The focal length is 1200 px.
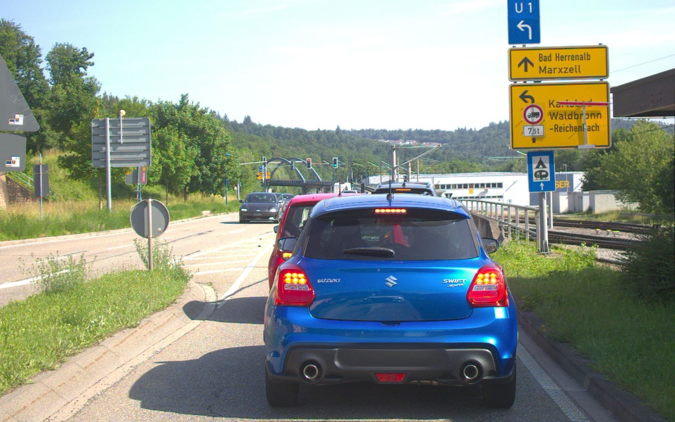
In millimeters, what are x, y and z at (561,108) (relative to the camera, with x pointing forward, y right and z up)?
(21710, 4075, 1759)

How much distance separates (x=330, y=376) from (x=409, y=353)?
1.97 feet

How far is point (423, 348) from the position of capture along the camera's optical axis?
310 inches

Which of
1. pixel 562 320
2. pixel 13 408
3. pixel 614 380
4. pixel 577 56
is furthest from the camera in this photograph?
pixel 577 56

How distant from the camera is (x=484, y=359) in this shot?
25.5 feet

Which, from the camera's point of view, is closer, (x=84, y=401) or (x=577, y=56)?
(x=84, y=401)

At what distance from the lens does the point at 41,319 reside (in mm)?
12151

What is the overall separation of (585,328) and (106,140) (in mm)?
54449

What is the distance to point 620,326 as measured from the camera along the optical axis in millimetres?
11399

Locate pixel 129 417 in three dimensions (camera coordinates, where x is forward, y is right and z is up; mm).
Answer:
(8167, -1394, -1422)

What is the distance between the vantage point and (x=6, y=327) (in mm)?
11482

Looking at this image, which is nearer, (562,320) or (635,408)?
(635,408)

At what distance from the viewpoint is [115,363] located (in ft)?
33.5

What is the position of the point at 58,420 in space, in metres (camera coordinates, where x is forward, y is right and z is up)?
(8.10, -1.86, -1.43)

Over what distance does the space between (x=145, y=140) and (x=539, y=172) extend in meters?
43.7

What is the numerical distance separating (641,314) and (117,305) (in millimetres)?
5797

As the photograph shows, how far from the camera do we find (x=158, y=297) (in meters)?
14.6

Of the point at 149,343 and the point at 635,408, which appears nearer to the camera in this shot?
the point at 635,408

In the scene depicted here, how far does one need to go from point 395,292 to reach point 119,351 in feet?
12.7

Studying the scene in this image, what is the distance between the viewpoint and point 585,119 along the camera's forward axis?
21.7 metres

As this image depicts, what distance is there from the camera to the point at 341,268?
797 cm

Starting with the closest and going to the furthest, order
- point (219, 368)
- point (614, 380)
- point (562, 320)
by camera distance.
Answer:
point (614, 380) < point (219, 368) < point (562, 320)

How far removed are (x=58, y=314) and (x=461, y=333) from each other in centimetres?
620
